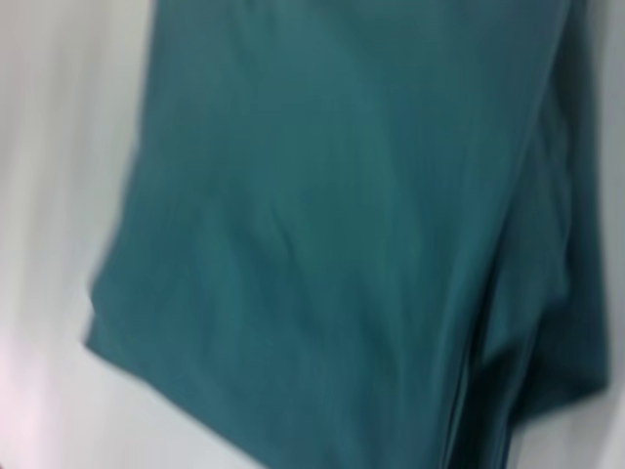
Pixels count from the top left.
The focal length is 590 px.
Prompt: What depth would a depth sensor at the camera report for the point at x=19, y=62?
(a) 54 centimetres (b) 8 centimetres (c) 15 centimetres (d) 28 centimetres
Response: a

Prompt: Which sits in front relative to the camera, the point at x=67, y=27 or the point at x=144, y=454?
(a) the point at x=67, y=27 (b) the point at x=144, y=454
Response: b

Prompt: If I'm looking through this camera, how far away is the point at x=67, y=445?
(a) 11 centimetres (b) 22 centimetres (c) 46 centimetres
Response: c

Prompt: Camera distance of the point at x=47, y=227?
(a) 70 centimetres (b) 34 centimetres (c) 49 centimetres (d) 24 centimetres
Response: c

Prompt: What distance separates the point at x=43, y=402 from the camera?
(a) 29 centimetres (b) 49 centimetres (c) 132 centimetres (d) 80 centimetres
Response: b

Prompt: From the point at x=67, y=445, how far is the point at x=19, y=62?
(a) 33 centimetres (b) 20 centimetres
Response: a

